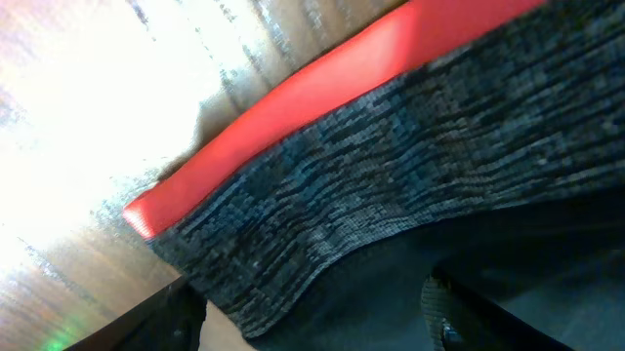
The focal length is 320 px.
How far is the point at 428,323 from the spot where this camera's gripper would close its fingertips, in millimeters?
38

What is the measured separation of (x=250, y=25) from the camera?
6.4 cm

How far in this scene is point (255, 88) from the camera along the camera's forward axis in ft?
0.230

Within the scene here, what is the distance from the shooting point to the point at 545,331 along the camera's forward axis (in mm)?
110

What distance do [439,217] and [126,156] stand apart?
8.1 centimetres

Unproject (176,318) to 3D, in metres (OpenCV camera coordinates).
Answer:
(-0.036, 0.037, 0.082)

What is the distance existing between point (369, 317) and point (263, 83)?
8.1 centimetres

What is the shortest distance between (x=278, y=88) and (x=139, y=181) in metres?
0.045

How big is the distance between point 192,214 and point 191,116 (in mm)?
22

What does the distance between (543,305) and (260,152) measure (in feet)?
0.344

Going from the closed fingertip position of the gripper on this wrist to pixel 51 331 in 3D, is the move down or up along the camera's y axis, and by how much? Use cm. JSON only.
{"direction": "down", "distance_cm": 2.2}

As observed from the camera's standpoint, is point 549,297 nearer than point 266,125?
No

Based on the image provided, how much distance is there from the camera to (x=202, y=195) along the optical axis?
0.071 m

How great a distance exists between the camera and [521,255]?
92mm

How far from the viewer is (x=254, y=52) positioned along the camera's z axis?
0.066 m

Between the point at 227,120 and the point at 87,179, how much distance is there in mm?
42

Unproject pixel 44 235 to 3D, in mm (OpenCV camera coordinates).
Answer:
(-78, 17, 91)

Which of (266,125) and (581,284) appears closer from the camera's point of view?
(266,125)

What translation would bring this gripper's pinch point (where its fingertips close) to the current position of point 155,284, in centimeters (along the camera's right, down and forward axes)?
(-5.0, 0.1, 0.6)

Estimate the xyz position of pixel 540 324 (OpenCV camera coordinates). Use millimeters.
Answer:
(78, 51, 108)

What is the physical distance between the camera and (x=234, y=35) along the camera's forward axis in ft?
0.212

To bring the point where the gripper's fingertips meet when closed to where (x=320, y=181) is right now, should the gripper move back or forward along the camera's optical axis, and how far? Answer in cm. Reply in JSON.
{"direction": "back", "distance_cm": 2.1}

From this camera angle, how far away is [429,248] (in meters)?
0.088

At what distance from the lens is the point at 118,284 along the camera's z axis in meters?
0.101
